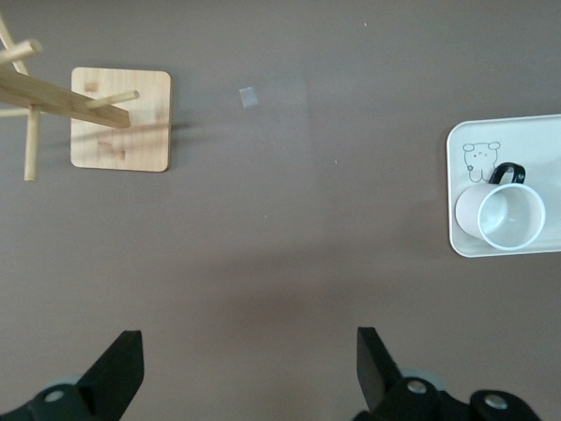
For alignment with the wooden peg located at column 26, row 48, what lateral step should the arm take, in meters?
Left by 0.169 m.
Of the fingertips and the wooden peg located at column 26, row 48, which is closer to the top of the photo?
The wooden peg located at column 26, row 48.
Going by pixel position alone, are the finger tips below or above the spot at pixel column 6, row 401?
Above.
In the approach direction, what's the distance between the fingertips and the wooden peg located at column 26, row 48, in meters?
~0.110 m.
